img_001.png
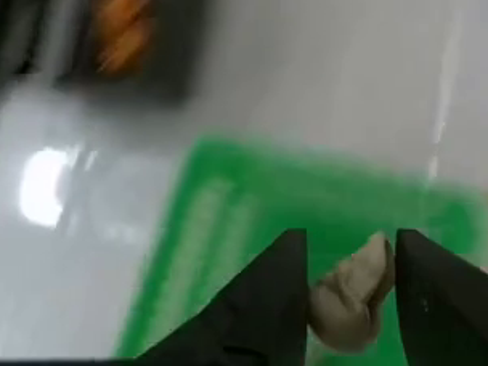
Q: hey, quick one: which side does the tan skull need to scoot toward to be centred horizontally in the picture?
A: left
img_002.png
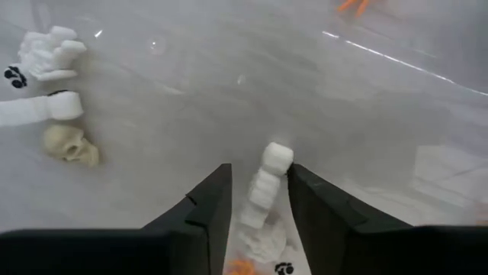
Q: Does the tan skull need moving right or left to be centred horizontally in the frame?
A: right
